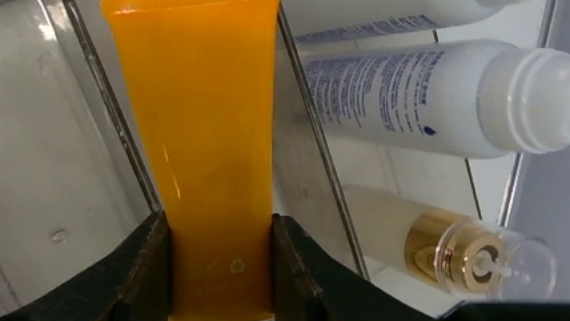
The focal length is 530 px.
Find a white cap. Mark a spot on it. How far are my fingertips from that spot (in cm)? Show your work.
Where the fingertips would meet: at (220, 220), depth ≈ 14.9 cm
White cap: at (542, 101), depth ≈ 15.4 cm
Ahead = object depth − fingertip depth = 15.4 − 14.9 = 0.5 cm
Right of the fingertips ≈ 9.5 cm
Down from the fingertips ≈ -3.4 cm
Distance = √(ahead² + right² + down²) = √(0.5² + 9.5² + (-3.4)²) = 10.1 cm
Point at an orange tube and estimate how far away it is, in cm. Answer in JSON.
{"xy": [193, 41], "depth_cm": 10.1}
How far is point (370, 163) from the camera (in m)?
0.316
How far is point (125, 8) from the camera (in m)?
0.098
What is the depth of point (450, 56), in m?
0.182
